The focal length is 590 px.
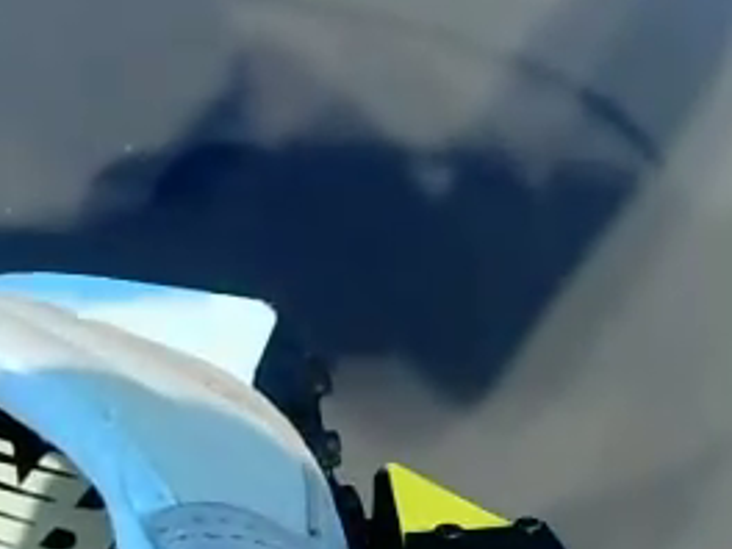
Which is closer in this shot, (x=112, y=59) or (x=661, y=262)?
(x=112, y=59)

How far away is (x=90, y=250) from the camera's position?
0.236 metres

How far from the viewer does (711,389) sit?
0.324 m

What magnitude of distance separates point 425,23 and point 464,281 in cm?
12.6

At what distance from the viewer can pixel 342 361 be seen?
0.869 ft

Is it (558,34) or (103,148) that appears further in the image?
(558,34)

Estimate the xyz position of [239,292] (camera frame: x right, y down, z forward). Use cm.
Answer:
(-5.5, 0.8, 25.2)

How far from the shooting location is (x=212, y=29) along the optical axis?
0.242 m

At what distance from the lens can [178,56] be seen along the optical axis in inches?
9.41

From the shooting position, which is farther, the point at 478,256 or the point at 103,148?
the point at 478,256

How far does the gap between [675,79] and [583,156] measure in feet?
0.300

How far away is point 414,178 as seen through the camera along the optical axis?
268mm

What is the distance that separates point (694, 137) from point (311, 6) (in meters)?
0.236

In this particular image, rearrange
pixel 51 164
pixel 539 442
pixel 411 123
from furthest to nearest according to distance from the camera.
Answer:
1. pixel 539 442
2. pixel 411 123
3. pixel 51 164

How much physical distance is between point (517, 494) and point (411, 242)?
148 millimetres

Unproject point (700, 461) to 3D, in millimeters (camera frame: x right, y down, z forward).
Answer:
(219, 125, 327)

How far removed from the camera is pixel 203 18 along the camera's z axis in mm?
240

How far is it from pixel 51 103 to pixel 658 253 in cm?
32.4

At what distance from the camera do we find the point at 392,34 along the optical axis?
0.857ft

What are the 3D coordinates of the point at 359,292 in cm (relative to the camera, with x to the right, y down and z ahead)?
(-0.3, 0.8, 26.5)

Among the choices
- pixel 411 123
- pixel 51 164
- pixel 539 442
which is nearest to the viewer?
pixel 51 164

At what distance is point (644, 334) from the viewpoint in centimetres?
30.7

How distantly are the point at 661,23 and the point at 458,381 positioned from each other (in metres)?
0.243
